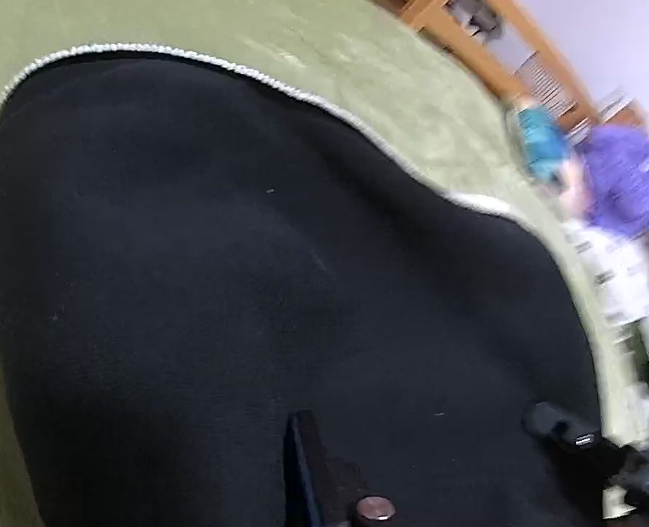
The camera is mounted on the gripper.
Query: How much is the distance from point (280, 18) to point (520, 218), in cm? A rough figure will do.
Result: approximately 47 centimetres
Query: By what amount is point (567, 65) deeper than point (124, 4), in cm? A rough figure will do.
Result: approximately 71 centimetres
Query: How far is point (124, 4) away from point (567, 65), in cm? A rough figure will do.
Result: approximately 116 centimetres
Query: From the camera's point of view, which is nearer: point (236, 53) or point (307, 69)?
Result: point (236, 53)
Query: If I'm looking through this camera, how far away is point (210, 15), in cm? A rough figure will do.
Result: approximately 40 centimetres
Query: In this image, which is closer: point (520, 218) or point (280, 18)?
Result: point (280, 18)
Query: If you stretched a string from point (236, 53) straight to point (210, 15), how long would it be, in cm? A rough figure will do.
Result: approximately 7 centimetres
